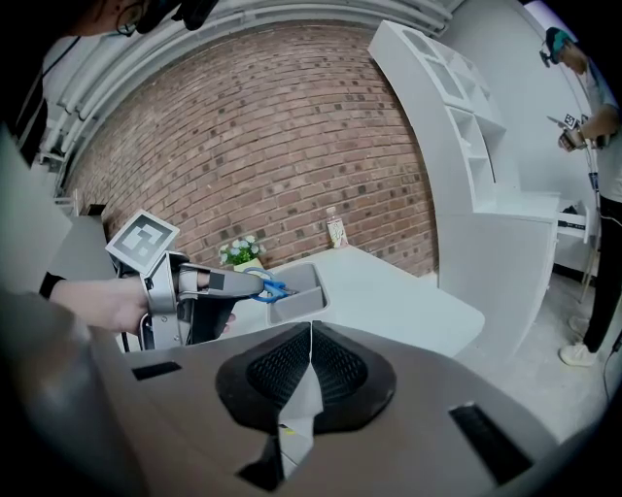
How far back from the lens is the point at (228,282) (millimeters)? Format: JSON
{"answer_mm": 160}

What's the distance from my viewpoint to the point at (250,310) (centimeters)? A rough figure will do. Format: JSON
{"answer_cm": 35}

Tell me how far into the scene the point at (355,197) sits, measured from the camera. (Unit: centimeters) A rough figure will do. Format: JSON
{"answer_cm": 68}

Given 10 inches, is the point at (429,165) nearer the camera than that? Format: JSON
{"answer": false}

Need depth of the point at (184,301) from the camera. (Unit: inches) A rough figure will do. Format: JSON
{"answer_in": 5}

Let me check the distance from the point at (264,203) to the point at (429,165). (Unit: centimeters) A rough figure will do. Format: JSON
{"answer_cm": 88}

